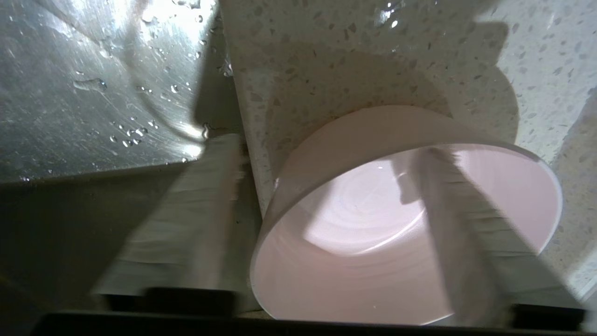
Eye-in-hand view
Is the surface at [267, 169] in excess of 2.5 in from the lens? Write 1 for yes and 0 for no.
1
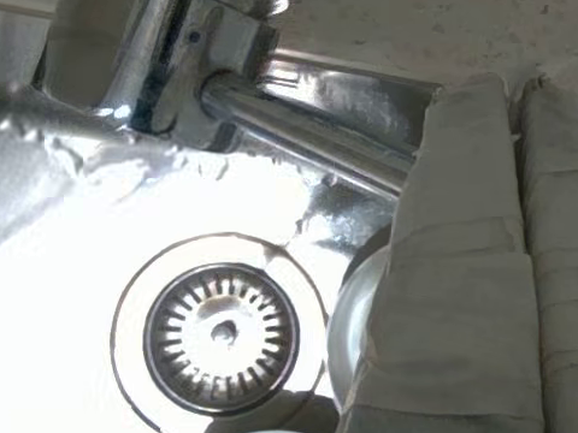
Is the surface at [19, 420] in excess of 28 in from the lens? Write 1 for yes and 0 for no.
0
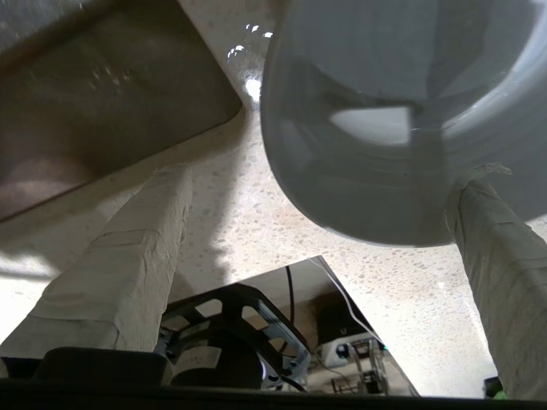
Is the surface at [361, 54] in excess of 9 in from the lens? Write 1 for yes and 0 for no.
0
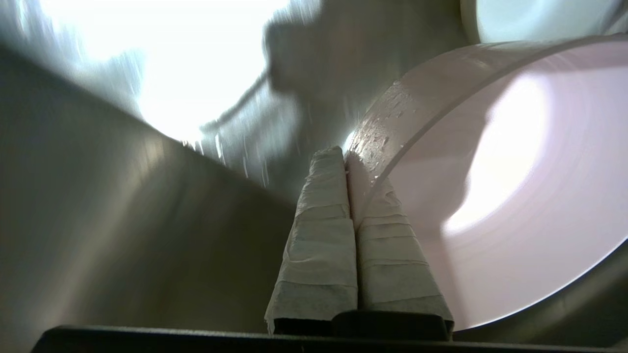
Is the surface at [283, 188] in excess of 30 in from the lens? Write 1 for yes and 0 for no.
0
